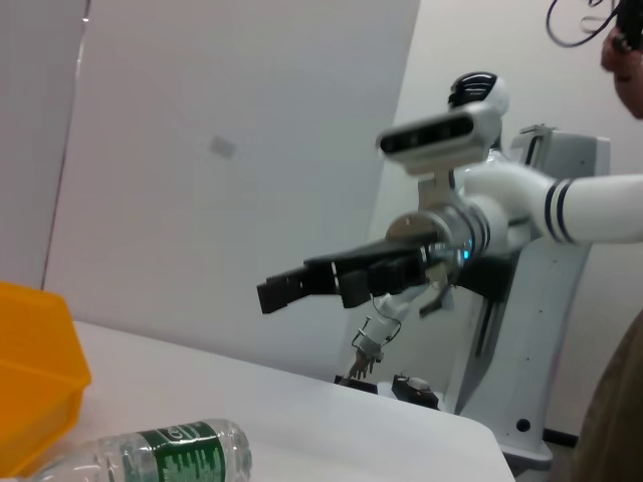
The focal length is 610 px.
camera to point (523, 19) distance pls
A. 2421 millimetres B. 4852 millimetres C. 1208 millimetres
A.
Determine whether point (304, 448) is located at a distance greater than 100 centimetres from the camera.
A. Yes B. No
B.
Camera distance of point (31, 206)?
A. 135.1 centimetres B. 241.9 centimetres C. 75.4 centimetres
C.
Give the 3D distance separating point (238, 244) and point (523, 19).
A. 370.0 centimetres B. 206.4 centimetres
B.
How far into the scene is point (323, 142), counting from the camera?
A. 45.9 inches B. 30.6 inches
B.
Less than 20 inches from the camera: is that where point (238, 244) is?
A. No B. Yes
A.
